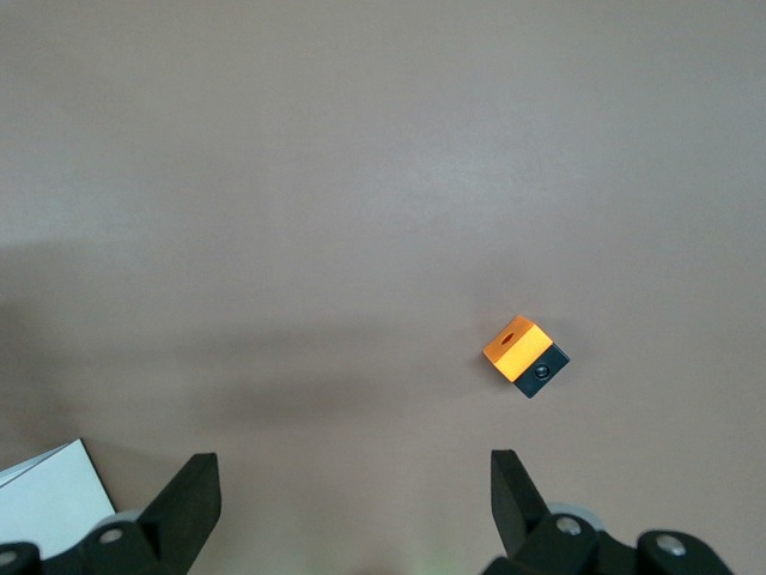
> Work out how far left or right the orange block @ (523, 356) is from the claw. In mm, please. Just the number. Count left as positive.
-184
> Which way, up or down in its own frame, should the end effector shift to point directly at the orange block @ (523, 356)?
down
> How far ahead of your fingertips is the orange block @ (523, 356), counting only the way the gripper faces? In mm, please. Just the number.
397
